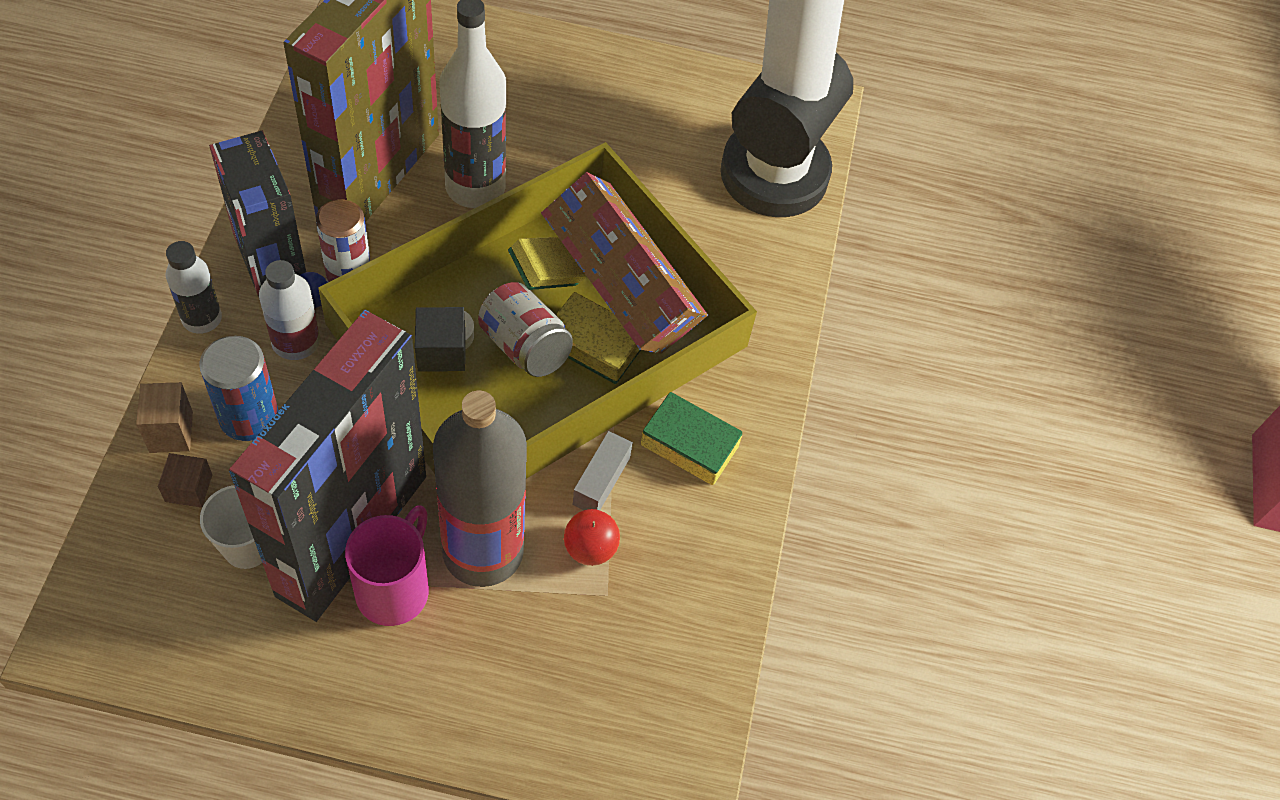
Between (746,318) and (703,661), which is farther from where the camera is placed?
(746,318)

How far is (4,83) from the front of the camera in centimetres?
298.8

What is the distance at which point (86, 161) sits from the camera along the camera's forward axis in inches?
114.24

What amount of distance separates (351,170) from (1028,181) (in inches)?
74.58

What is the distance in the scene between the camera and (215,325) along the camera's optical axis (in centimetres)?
163.4

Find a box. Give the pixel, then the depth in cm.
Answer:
(623,264), 157.4 cm

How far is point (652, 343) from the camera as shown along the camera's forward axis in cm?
157.1

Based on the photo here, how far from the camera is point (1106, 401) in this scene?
2.812 m

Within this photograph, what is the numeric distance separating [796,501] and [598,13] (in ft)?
4.252

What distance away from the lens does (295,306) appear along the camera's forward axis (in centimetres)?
154.2

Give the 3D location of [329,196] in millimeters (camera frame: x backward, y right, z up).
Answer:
(-1669, -369, 242)

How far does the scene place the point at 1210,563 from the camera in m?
2.646

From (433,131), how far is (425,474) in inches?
19.15

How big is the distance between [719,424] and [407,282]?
41.5cm

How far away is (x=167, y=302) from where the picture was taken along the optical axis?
274.5 centimetres

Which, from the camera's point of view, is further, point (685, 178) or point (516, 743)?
point (685, 178)

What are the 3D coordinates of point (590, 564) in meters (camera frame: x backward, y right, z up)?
(-1.498, -0.053, -0.175)

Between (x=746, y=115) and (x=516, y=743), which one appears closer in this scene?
(x=516, y=743)
